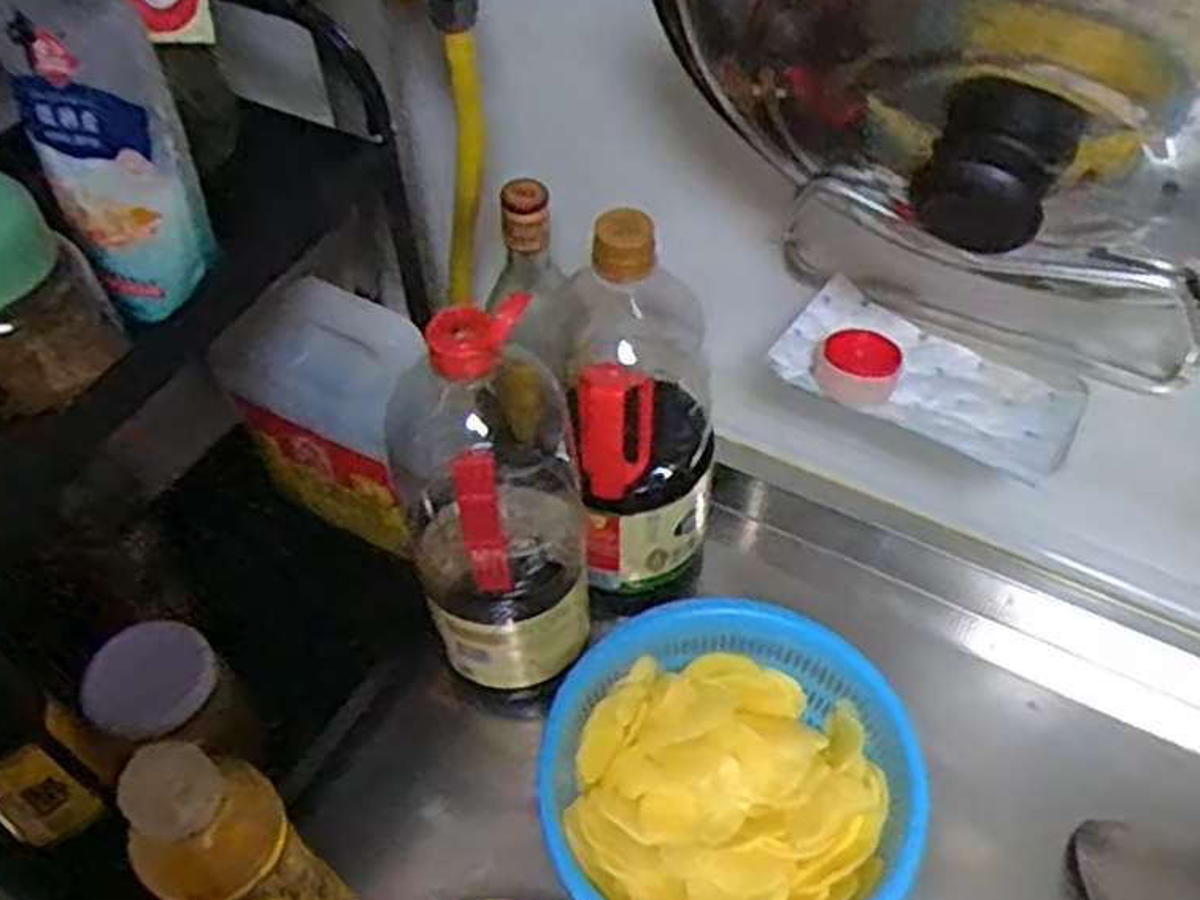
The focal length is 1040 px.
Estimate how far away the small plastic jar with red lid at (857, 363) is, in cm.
56.2
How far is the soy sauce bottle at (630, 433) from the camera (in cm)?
65.9
